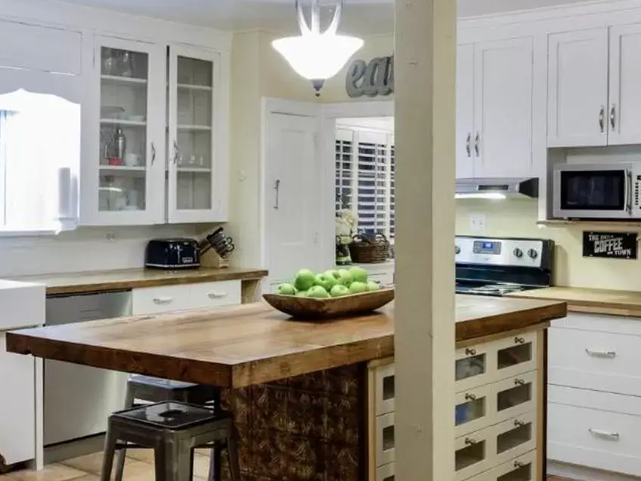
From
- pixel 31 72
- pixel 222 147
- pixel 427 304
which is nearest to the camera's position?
pixel 427 304

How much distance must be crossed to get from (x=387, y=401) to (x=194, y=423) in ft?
2.18

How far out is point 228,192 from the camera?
19.9 ft

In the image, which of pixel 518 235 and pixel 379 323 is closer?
pixel 379 323

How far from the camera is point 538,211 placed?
17.9 ft

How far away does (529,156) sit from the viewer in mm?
5270

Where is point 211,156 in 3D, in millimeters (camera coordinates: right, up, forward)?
(-691, 531, 5958)

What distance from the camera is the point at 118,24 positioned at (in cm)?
530

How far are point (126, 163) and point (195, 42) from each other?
0.91m

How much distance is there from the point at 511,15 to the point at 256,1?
1.38 m

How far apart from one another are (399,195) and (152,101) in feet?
10.1

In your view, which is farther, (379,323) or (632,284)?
(632,284)

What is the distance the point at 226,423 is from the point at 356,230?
4.18 metres

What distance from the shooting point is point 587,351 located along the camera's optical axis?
475 centimetres

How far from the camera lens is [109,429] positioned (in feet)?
9.06

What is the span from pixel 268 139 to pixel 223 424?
11.3 ft

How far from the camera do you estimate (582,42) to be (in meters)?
5.09

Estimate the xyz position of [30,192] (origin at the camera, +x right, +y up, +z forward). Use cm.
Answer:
(-164, 27, 521)

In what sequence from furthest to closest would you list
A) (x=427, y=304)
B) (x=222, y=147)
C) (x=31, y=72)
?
(x=222, y=147), (x=31, y=72), (x=427, y=304)

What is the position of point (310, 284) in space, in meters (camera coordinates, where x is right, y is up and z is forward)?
(-0.04, -0.15, 3.26)

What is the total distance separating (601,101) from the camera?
5.04 meters

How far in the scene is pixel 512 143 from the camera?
17.4 ft
